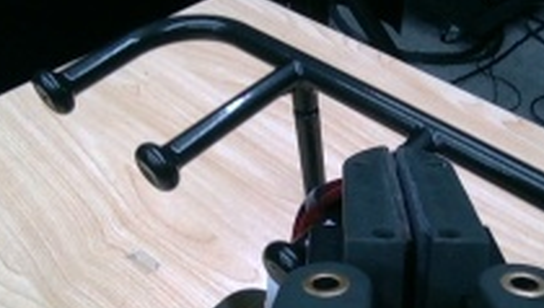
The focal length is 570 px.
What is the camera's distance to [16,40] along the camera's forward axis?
3.143ft

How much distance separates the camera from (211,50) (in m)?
0.523

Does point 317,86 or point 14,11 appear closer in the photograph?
point 317,86

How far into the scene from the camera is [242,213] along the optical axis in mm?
374

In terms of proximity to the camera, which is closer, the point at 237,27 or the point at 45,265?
the point at 237,27

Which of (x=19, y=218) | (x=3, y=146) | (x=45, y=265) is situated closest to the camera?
(x=45, y=265)

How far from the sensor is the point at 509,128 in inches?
16.17

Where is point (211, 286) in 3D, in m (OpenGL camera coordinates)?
(-0.034, -0.078, -0.334)

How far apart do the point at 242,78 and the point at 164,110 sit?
0.070 metres

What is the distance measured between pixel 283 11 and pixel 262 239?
11.23 inches

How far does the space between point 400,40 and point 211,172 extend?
1.318 meters

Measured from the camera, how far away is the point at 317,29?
53.3cm

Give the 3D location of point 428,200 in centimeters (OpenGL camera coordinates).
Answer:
(2.5, -0.7, -8.8)

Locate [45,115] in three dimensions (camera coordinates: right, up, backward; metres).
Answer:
(-0.176, 0.030, -0.471)

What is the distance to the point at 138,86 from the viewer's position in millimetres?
490

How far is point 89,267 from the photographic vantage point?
1.161 feet

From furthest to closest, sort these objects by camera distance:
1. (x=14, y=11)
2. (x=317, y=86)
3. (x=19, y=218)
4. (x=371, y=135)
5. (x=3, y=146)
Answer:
(x=14, y=11) → (x=3, y=146) → (x=371, y=135) → (x=19, y=218) → (x=317, y=86)

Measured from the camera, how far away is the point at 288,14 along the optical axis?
558 millimetres

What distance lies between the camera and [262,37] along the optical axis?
0.549 ft

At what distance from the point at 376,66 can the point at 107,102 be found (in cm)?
22.5

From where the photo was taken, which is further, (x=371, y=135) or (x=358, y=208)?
(x=371, y=135)

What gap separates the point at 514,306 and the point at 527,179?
6.1 centimetres

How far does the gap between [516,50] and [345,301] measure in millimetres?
1723
